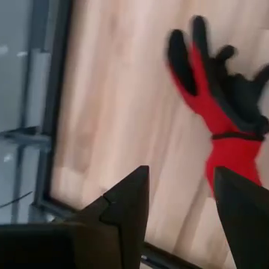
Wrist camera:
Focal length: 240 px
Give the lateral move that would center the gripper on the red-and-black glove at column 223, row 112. Estimate: 4.8 cm to the right.
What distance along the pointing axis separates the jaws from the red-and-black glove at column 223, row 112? Estimated 12.5 cm.
